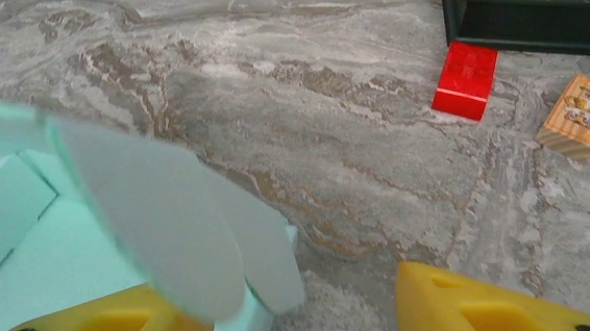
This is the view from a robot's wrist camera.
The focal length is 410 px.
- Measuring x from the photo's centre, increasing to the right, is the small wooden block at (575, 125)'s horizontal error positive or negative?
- positive
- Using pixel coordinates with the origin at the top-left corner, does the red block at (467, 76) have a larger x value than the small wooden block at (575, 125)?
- no
